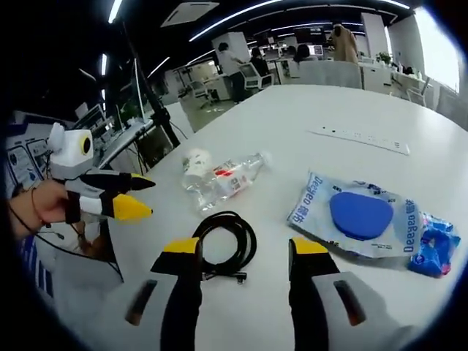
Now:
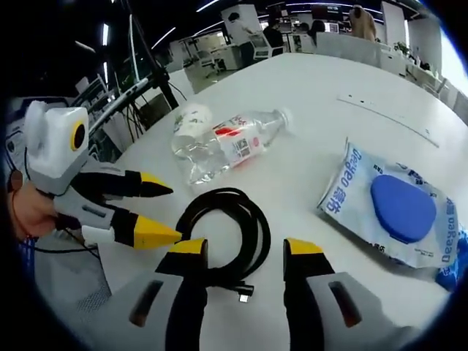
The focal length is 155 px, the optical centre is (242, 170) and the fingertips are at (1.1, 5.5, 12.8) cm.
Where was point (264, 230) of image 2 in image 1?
[251, 236]
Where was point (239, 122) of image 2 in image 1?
[231, 165]
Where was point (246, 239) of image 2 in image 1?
[240, 244]
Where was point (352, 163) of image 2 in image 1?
[313, 187]
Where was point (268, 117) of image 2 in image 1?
[252, 159]
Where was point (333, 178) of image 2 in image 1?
[298, 199]
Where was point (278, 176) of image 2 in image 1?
[260, 201]
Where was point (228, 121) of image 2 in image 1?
[223, 164]
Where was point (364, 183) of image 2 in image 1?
[324, 200]
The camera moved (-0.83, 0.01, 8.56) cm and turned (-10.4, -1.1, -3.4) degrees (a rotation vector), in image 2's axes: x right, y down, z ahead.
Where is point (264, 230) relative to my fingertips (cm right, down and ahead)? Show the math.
Match in image 1: (251, 236)
Lens distortion: too large to triangulate
Estimated depth ≈ 14.8 cm
Right of the camera ≈ 2.2 cm
Down from the camera ≈ 6.1 cm
From the fingertips = (right, down, depth) - fingertips = (2.2, 6.1, 14.8) - (1.1, 5.5, 12.8) = (1.1, 0.6, 2.0) cm
Between the fingers? no
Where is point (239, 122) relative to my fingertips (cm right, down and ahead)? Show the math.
Match in image 1: (231, 165)
Lens distortion: too large to triangulate
Estimated depth ≈ 18.8 cm
Right of the camera ≈ -0.4 cm
Down from the camera ≈ -6.0 cm
From the fingertips = (right, down, depth) - fingertips = (-0.4, -6.0, 18.8) - (1.1, 5.5, 12.8) = (-1.5, -11.5, 6.0) cm
Between the fingers? no
